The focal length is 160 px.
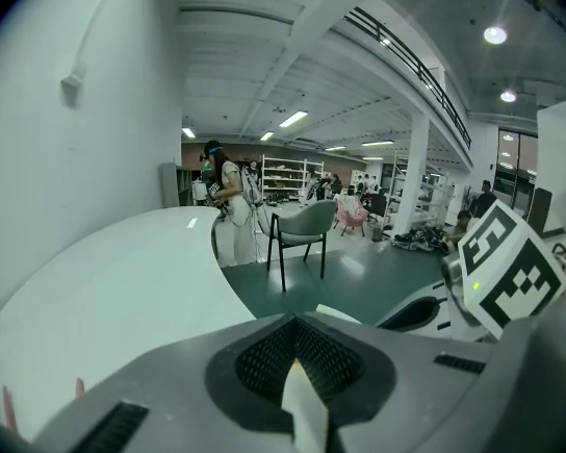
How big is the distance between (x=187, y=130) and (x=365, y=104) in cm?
470.8

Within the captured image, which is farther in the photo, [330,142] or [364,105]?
[330,142]

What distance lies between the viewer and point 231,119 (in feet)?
12.79

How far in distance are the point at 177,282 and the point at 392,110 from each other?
13.997 feet

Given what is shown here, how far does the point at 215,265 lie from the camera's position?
30.5 cm

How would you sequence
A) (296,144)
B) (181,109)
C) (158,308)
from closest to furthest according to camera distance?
(158,308)
(181,109)
(296,144)

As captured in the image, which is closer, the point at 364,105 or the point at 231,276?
the point at 231,276

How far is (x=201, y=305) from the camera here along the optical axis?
201mm

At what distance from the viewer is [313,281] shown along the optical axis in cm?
141.2

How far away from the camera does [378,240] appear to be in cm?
306.4

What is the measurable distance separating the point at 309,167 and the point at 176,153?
4.16 metres

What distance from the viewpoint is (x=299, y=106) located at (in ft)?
10.35

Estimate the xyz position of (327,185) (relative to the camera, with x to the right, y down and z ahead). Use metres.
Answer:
(1.302, -1.219, 4.516)

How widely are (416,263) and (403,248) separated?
0.54m

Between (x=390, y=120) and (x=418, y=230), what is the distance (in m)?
2.75

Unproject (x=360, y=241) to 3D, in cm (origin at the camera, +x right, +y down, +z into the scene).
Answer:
(159.6, 29.2, 301.9)

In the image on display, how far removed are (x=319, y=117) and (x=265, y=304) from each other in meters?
4.48

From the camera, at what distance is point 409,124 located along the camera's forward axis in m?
2.90

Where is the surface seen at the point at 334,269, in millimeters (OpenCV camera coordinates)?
(566, 470, 1640)

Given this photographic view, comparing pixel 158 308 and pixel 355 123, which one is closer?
pixel 158 308

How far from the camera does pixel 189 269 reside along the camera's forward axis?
28.1 centimetres

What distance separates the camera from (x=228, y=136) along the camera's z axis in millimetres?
4936

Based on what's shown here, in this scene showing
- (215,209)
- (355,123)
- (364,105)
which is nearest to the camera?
(215,209)
